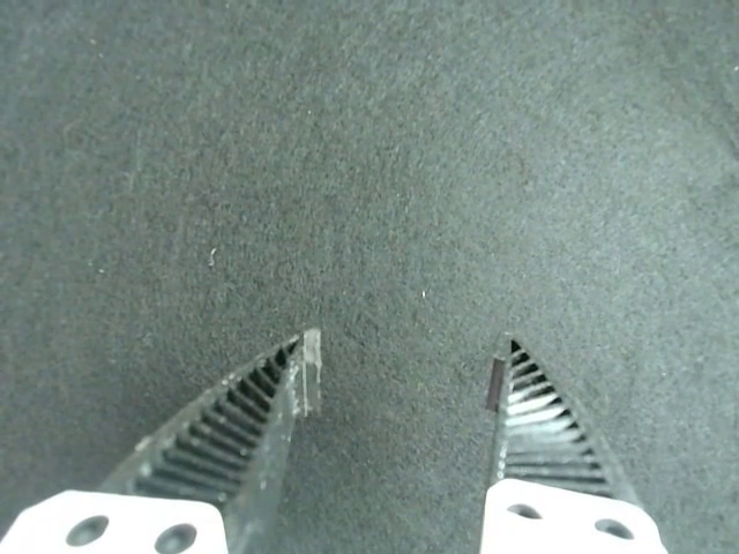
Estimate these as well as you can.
Looking through the camera, point (413, 359) is about six inches away.
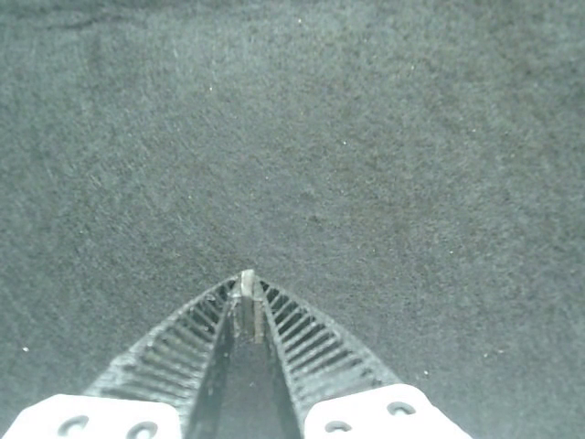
Looking through the camera, point (473, 288) is about five inches away.
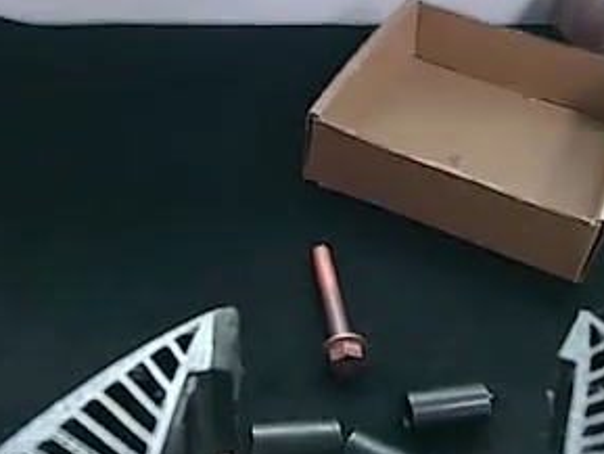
Looking through the camera, point (42, 227) is about eighteen inches away.
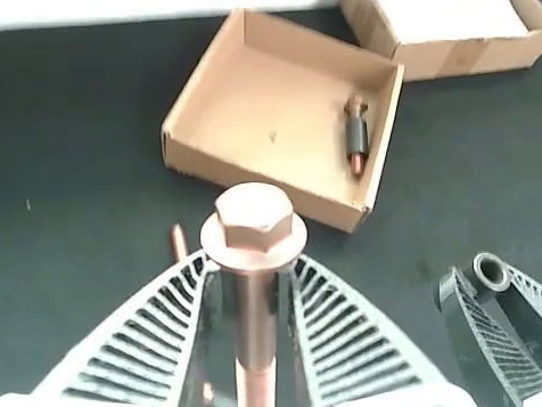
Looking through the camera, point (443, 212) is about seventeen inches away.
